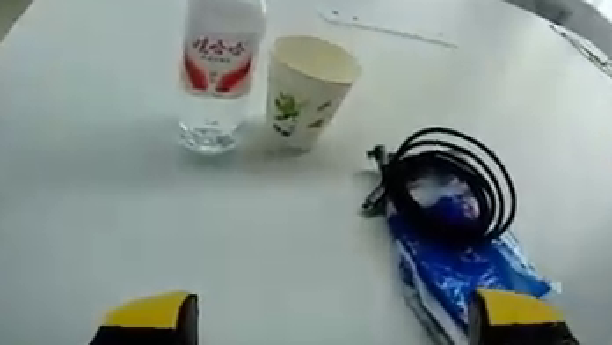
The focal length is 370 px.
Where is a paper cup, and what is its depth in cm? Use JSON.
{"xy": [308, 92], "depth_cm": 27.5}
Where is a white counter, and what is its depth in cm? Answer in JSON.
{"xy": [113, 190], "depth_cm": 22.7}
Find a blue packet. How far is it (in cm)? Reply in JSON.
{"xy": [459, 282], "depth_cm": 24.2}
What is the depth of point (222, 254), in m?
0.224
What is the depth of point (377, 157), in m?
0.314
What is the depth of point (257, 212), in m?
0.259
